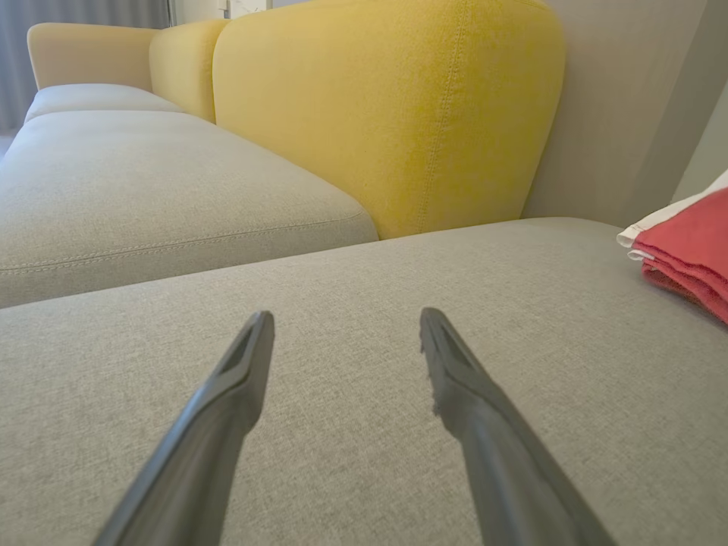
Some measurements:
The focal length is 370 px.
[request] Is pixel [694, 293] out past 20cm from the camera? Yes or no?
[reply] Yes
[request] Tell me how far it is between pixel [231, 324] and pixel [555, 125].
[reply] Approx. 71.7cm
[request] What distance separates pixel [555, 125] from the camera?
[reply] Approx. 70.9cm
